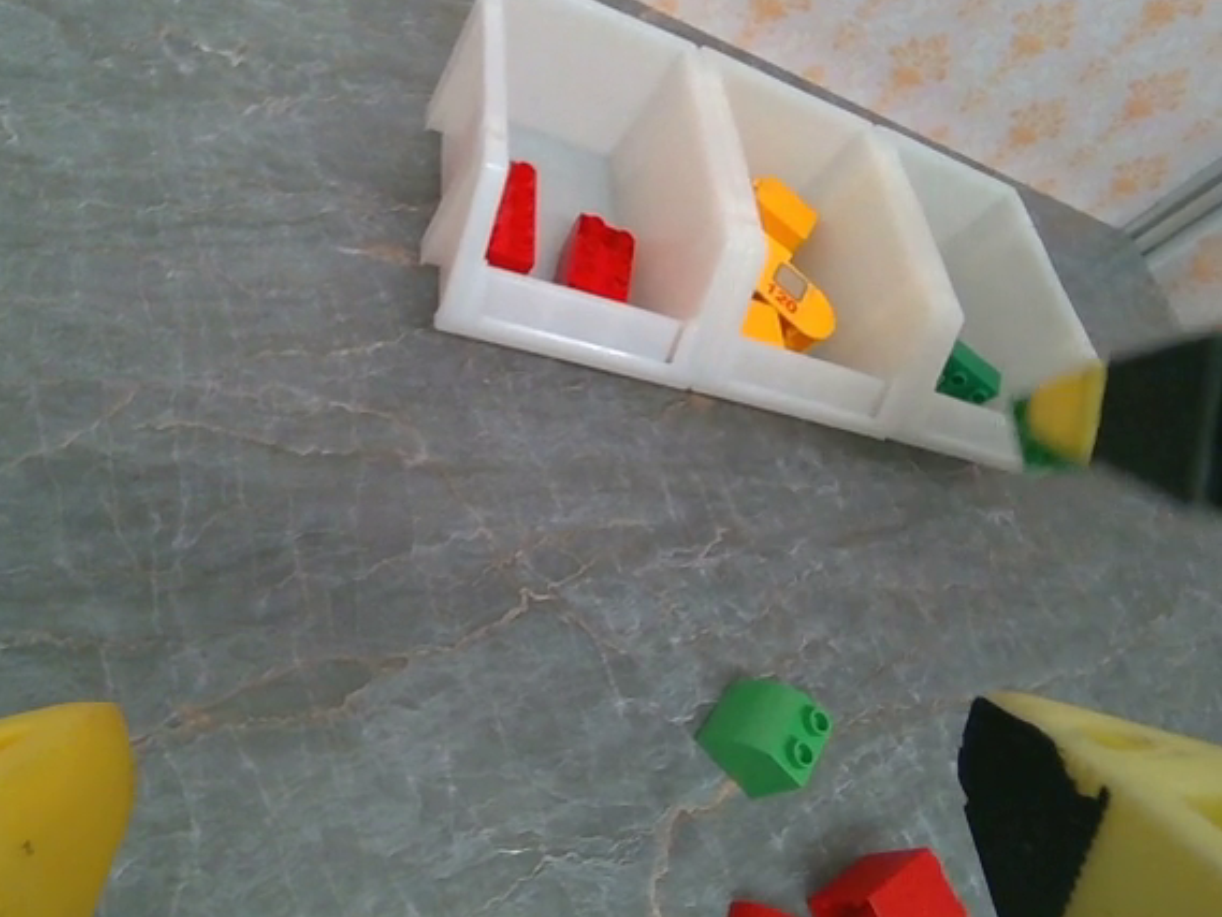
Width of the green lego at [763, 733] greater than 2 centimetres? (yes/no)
yes

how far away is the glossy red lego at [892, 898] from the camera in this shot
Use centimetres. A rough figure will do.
29 centimetres

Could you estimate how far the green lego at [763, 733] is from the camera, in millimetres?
307 millimetres

